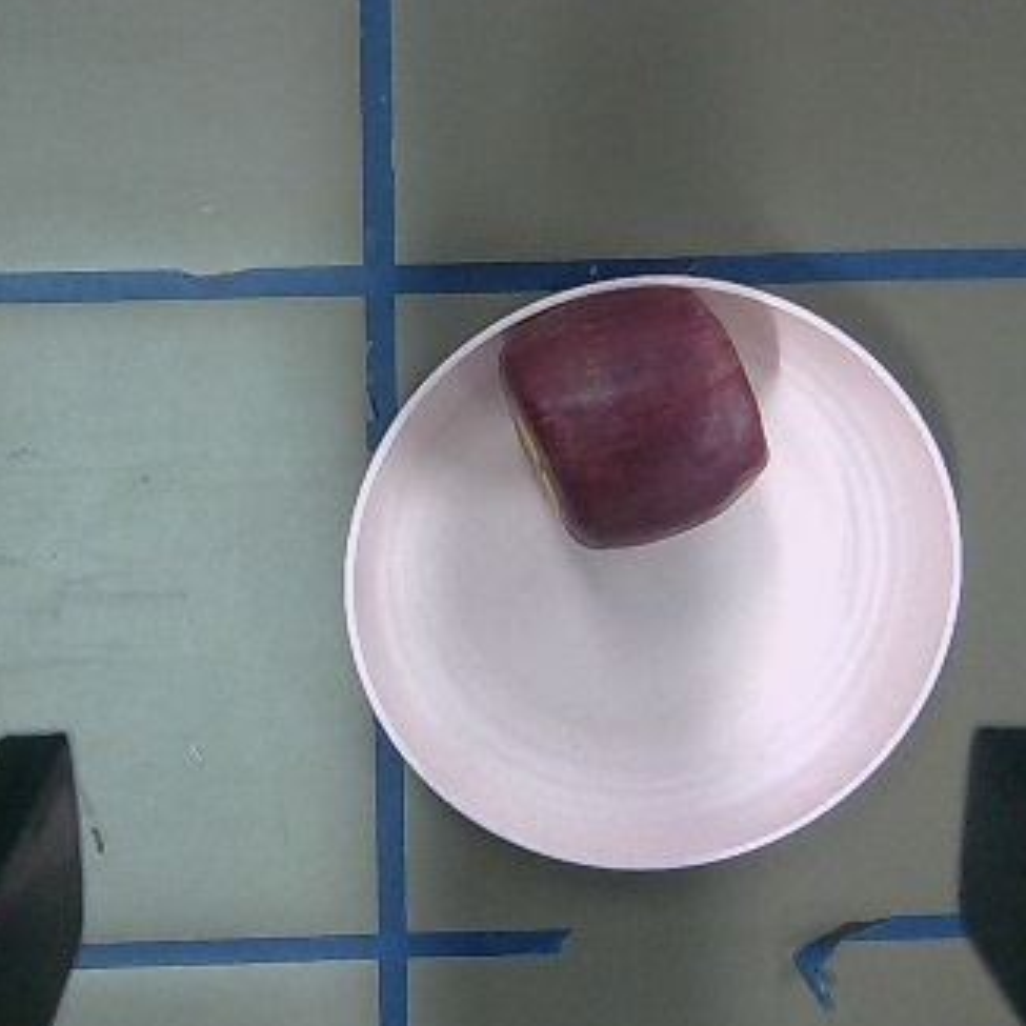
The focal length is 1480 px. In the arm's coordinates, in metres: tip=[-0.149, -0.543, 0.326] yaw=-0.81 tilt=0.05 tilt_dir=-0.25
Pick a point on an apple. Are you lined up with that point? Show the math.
Apple: pixel (626, 386)
Spot straight below the gripper: (427, 351)
Gap right in the image: about 0.052 m
Gap up in the image: about 0.000 m
Image right, in the arm's axes = (cos(yaw), sin(yaw)) = (cos(-0.81), sin(-0.81)) = (0.689, -0.724)
Image up, in the arm's axes = (-sin(yaw), cos(yaw)) = (0.724, 0.689)
Move = gap right * image right + gap up * image up = 0.052 * (0.689, -0.724) + 0.000 * (0.724, 0.689) = (0.036, -0.038) m
New position = tip + move = (-0.149, -0.543) + (0.036, -0.038) = (-0.113, -0.581) m
Length of the move = sqrt(0.036^2 + (-0.038)^2) = 0.052 m
Lined up (within 0.02 m)? 0.052 >= 0.02, so no
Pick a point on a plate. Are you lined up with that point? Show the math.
Plate: pixel (670, 702)
Spot straight below the gripper: (427, 351)
Gap right in the image: about 0.082 m
Gap up in the image: about -0.122 m
Image right, in the arm's axes = (cos(yaw), sin(yaw)) = (cos(-0.81), sin(-0.81)) = (0.689, -0.724)
Image up, in the arm's axes = (-sin(yaw), cos(yaw)) = (0.724, 0.689)
Move = gap right * image right + gap up * image up = 0.082 * (0.689, -0.724) + (-0.122) * (0.724, 0.689) = (-0.032, -0.143) m
New position = tip + move = (-0.149, -0.543) + (-0.032, -0.143) = (-0.181, -0.686) m
Length of the move = sqrt((-0.032)^2 + (-0.143)^2) = 0.147 m
Lined up (within 0.02 m)? 0.147 >= 0.02, so no
